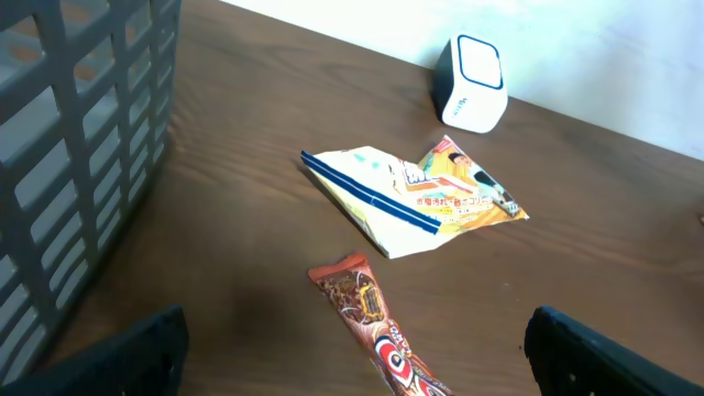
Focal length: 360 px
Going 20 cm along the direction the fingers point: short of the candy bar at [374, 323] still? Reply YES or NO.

NO

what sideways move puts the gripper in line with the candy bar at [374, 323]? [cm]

right by 1.5

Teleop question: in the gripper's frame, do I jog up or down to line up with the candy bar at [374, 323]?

down

